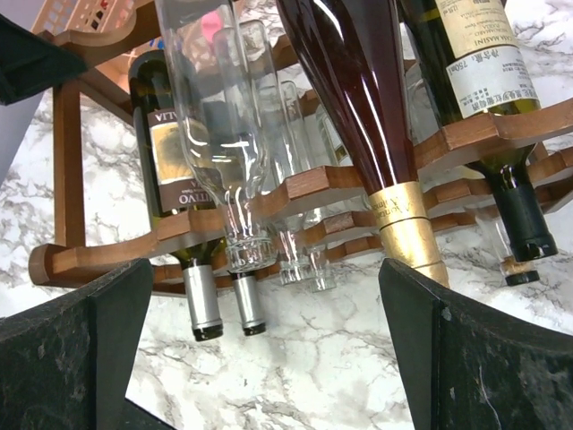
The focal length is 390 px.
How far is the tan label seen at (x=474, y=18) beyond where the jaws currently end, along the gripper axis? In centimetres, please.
22.8 centimeters
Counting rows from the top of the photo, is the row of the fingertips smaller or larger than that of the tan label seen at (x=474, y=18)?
larger
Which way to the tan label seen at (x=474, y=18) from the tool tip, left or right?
right
